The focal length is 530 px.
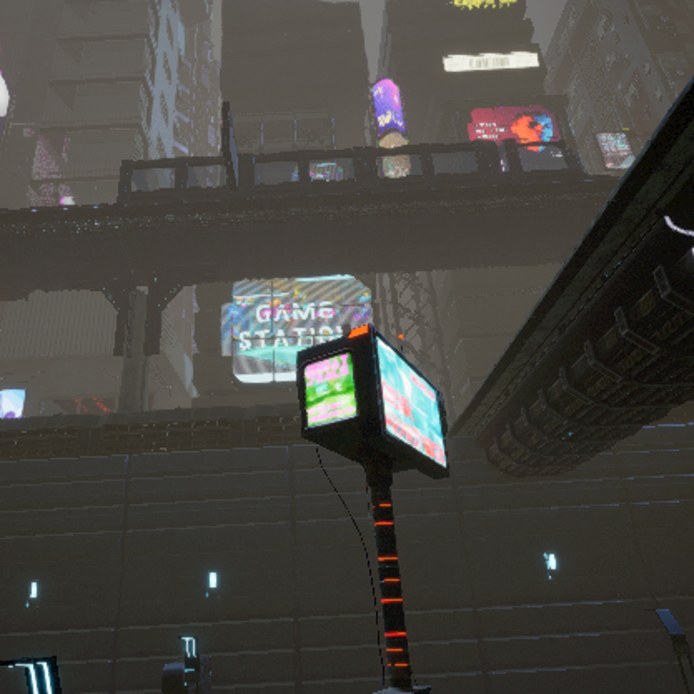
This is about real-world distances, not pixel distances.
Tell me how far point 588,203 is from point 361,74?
26.1m

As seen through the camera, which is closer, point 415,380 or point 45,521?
point 415,380

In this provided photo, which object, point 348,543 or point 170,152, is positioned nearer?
point 348,543

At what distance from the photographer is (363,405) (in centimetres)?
649

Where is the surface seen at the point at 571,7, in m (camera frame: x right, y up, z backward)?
(22.02, 33.35, -58.42)

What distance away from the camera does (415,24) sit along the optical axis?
49.4m

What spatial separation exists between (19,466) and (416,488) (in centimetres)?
1480

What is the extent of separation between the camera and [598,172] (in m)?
52.4

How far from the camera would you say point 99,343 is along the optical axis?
125 ft

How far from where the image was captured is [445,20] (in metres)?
49.8

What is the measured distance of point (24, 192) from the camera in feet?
146

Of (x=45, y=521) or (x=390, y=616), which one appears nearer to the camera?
(x=390, y=616)

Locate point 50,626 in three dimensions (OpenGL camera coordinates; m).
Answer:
(-10.11, -9.54, -16.61)

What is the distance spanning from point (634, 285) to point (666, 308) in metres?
0.72

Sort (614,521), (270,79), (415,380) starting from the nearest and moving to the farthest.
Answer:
(415,380) → (614,521) → (270,79)

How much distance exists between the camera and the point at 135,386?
77.8ft

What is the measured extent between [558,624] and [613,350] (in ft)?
35.2

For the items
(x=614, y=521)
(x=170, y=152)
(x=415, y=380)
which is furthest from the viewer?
(x=170, y=152)

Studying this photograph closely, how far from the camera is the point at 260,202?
25.5 m

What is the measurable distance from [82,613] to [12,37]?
58742 mm

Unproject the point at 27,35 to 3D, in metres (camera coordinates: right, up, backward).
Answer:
(-31.58, 30.29, -53.37)

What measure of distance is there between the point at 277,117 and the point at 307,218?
2297cm

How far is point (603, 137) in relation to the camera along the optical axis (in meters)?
52.6
